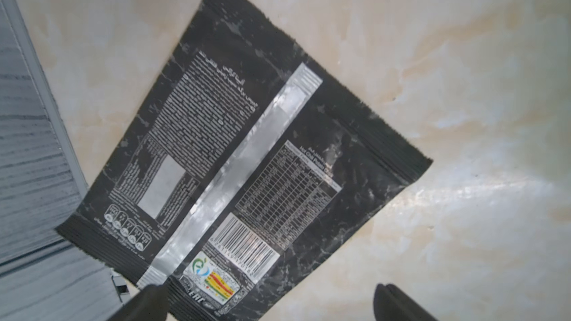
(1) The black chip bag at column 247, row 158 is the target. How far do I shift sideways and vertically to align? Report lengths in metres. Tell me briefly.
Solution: Correction is 0.010 metres left and 0.024 metres up.
